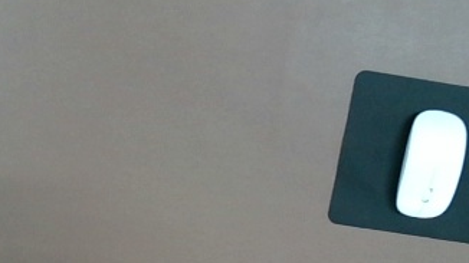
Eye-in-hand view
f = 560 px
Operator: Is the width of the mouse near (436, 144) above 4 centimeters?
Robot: yes
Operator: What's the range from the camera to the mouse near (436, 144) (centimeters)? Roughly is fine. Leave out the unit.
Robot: 56
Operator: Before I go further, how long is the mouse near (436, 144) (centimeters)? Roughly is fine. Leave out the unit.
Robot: 11
